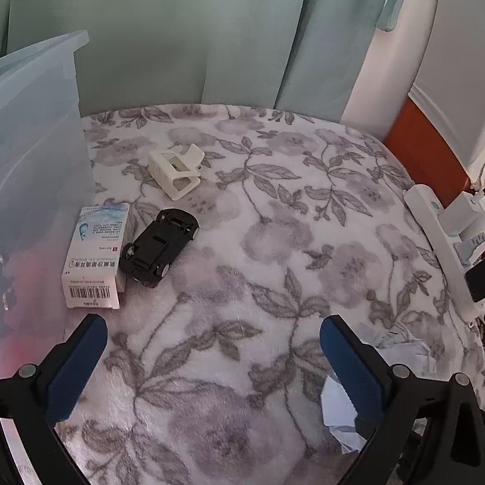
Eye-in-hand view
Is the cream bracket or the black toy car the nearer one?
[a] the cream bracket
[b] the black toy car

[b]

To grasp the black toy car, what opening width is needed?
[a] 0.021 meters
[b] 0.013 meters
[c] 0.033 meters

[c]

How far does the black toy car near (160, 247) sit from the box near (95, 255)?
[a] 0.048 meters
[b] 0.082 meters
[c] 0.245 meters
[d] 0.142 meters

[a]

the cream bracket, width
[a] 0.102 meters
[b] 0.047 meters

[b]

